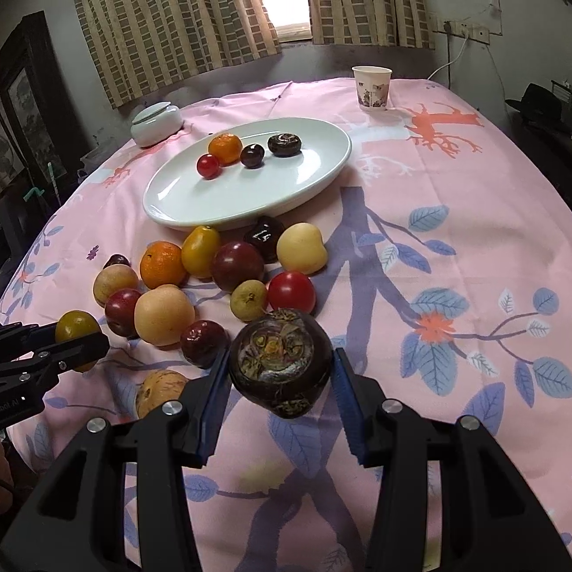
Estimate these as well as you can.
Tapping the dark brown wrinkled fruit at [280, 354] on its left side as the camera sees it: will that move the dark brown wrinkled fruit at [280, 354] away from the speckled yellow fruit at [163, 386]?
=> Yes
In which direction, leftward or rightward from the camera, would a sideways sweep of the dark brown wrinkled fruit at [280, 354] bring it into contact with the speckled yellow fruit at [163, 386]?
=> Leftward
